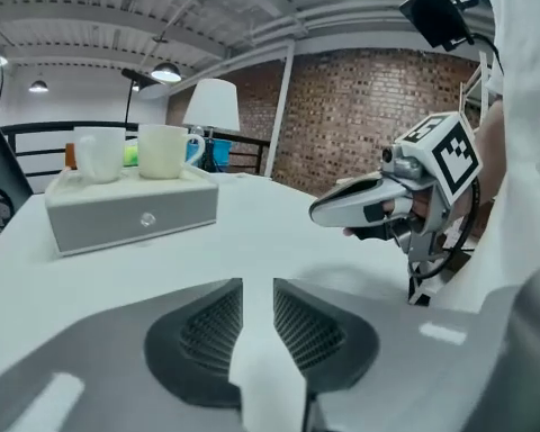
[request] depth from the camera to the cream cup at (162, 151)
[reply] Approximately 220 mm.
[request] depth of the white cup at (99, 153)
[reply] Approximately 154 mm.
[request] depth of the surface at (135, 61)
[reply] Approximately 2364 mm.
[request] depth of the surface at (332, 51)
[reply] Approximately 1562 mm.
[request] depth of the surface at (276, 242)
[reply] Approximately 285 mm.
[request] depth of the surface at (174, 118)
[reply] Approximately 4414 mm.
